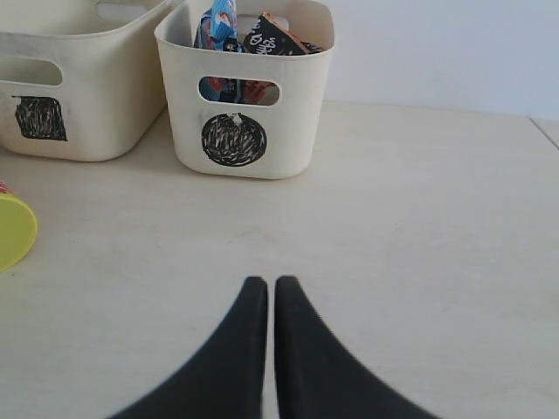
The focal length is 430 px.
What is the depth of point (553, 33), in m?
0.577
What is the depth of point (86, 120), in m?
0.447
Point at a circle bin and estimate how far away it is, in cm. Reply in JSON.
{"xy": [286, 126], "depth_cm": 42.9}
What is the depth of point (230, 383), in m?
0.068
